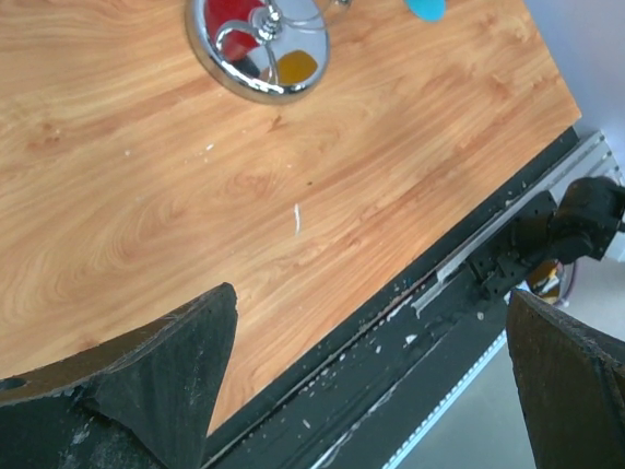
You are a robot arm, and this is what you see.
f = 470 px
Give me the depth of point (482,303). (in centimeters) 56.0 cm from the camera.
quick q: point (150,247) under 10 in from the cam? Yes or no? No
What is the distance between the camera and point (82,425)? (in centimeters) 7.5 cm or so.
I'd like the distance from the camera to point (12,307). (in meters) The camera is 0.370 m from point (12,307).
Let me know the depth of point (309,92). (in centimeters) Approximately 50.9 cm.
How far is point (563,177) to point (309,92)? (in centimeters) That's roughly 43.1 cm.
